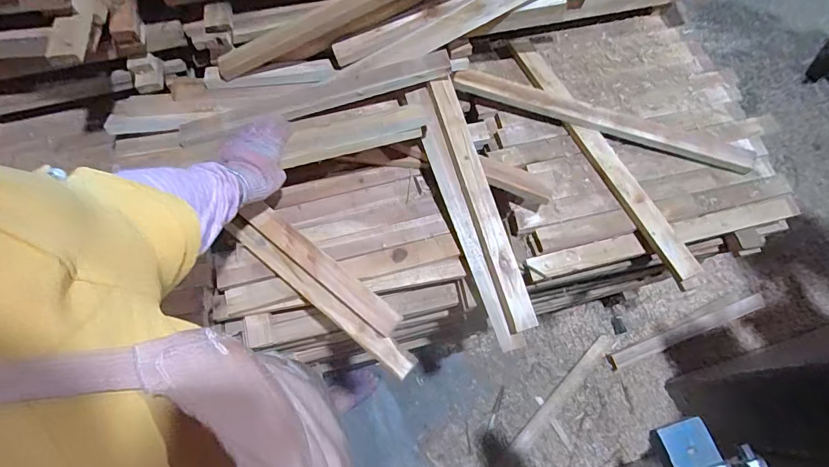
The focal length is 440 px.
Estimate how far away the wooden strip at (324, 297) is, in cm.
71.1
